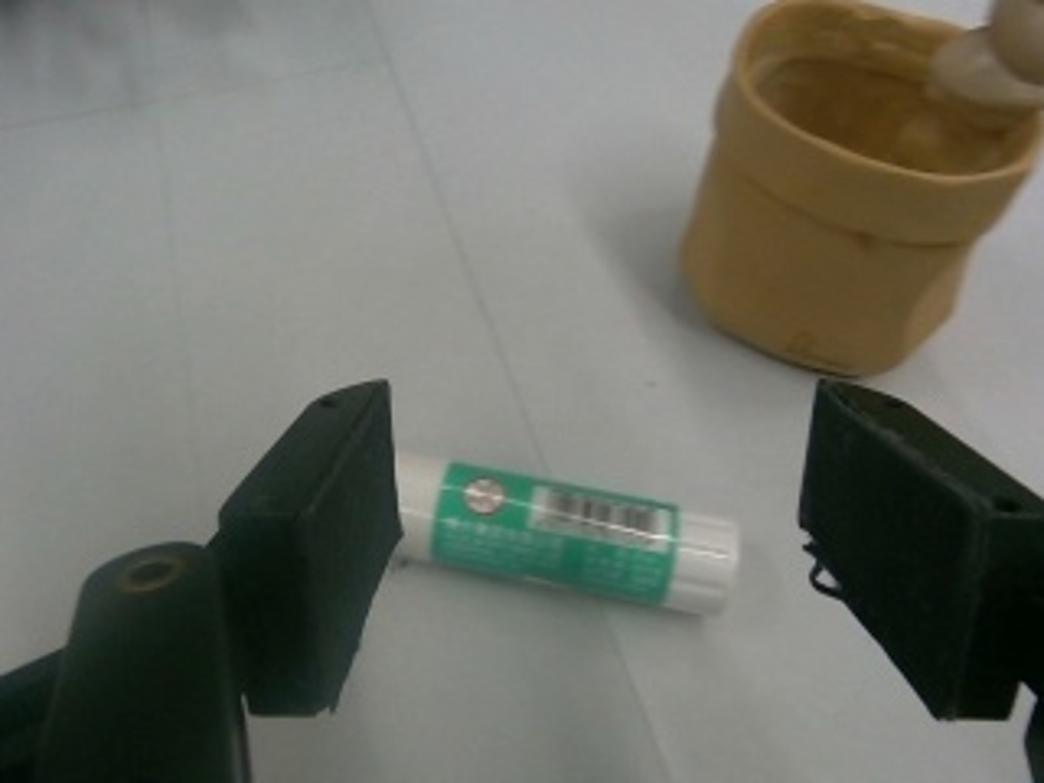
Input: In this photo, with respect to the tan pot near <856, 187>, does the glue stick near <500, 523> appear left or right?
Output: Left.
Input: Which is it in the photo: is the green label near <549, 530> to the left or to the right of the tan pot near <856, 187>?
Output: Left.
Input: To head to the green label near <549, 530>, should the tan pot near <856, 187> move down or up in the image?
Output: Down.
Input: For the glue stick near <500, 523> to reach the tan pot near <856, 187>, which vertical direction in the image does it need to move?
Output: Up.
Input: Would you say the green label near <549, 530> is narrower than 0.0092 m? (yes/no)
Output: No.
